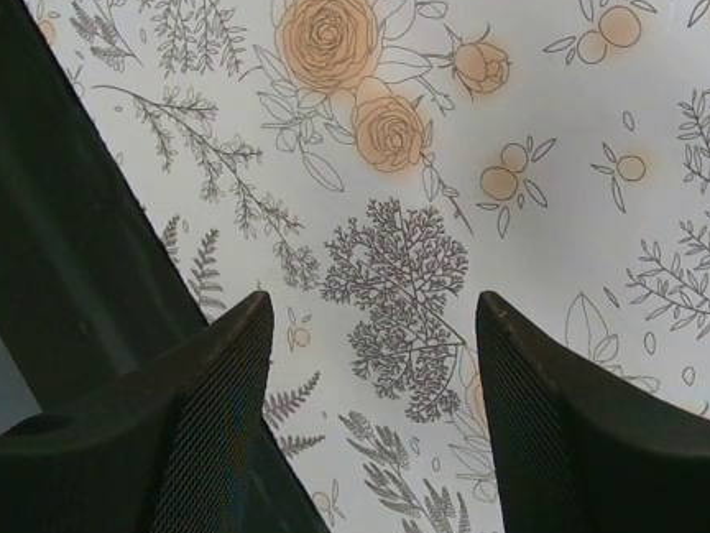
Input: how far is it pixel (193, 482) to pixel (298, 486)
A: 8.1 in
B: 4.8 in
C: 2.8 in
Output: A
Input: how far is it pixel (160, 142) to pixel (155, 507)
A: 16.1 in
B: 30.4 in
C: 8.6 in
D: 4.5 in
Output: C
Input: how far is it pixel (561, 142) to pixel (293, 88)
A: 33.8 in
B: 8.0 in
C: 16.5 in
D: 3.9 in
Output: D
